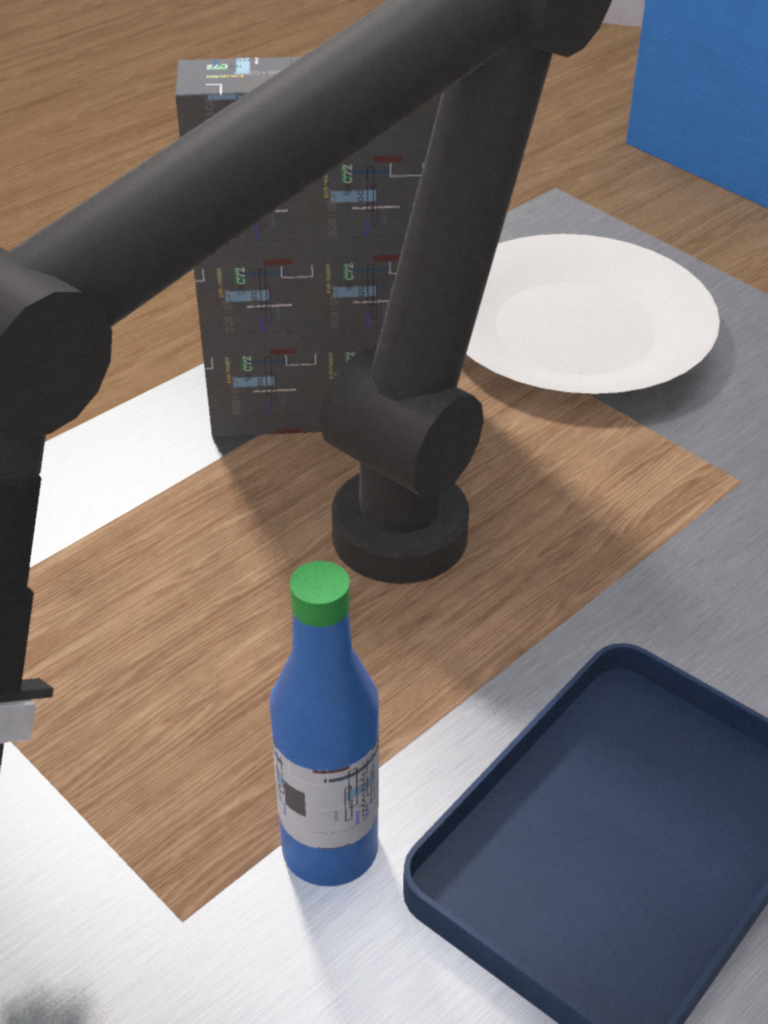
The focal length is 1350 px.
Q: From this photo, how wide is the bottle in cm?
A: 5.8cm
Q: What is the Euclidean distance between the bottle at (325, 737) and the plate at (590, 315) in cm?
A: 65.0cm
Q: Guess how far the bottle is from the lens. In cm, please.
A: 71.7cm
